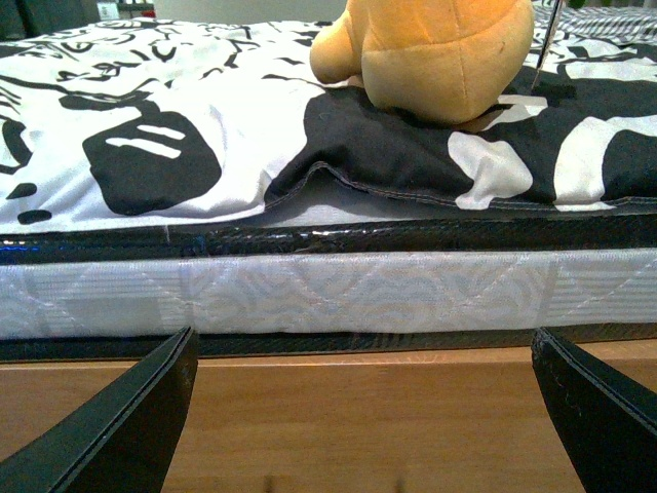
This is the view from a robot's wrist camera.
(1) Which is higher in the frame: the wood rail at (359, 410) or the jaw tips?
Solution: The jaw tips
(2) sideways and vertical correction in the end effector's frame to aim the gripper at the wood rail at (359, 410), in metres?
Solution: 0.012 metres to the right; 0.150 metres down
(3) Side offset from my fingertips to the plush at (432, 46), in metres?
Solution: 0.046 metres to the right
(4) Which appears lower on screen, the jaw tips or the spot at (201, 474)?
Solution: The spot at (201, 474)
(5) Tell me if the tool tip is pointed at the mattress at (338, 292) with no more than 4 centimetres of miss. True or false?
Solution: False
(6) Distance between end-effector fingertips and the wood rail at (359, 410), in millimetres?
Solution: 180 millimetres
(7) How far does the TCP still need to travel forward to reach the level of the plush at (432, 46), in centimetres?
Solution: 16.1 centimetres
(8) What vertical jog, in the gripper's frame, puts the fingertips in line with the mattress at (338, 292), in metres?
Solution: 0.070 metres down
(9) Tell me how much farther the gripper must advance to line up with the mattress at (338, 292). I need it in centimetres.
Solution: 11.7 centimetres
